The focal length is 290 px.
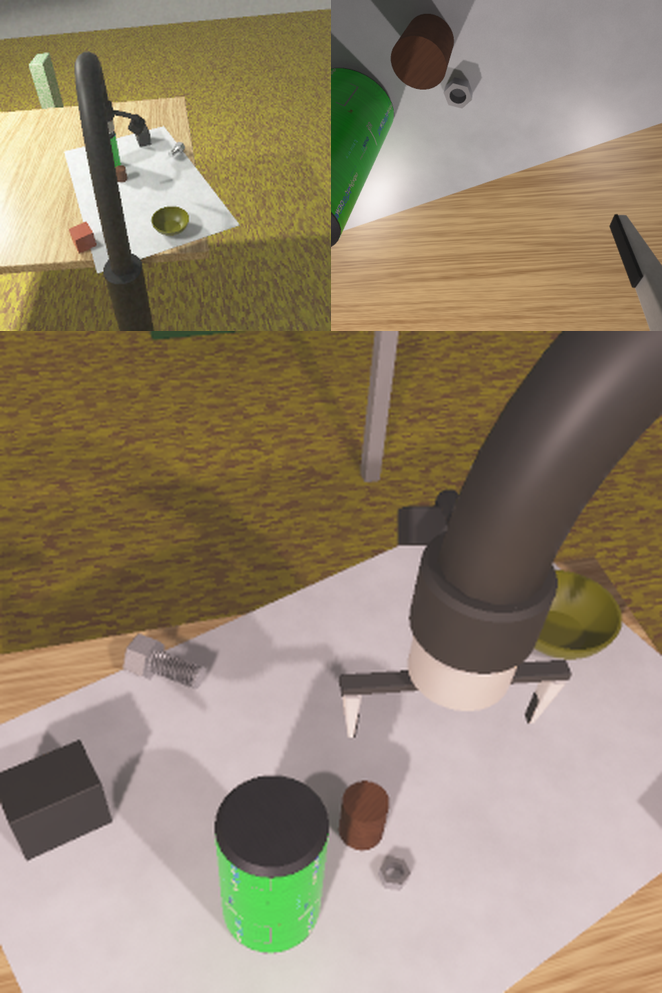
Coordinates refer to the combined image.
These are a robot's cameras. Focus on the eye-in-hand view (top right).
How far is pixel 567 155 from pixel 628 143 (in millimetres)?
54

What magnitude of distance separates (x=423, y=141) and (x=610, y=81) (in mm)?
164

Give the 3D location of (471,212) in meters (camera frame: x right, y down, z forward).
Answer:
(-0.029, 0.054, 0.336)

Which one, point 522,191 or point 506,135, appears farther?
point 522,191

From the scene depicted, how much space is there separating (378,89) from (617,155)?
0.715 ft

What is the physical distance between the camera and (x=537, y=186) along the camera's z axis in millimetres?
306

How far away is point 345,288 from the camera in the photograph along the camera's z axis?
0.48 meters

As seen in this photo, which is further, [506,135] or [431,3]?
[506,135]

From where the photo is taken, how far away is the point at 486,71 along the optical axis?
21.8 centimetres

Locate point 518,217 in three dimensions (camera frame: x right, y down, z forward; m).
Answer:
(0.025, 0.061, 0.343)

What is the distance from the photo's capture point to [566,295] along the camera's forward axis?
0.49m

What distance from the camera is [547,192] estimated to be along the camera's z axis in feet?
1.03

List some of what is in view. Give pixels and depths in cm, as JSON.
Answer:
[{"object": "nut", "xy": [456, 99], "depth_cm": 22.9}, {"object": "cylinder", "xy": [423, 52], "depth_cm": 16.6}]

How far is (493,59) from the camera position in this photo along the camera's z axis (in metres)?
0.21

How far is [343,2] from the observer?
185mm

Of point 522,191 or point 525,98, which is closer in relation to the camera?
point 525,98

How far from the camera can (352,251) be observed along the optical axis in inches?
15.67

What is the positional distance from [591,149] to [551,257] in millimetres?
195
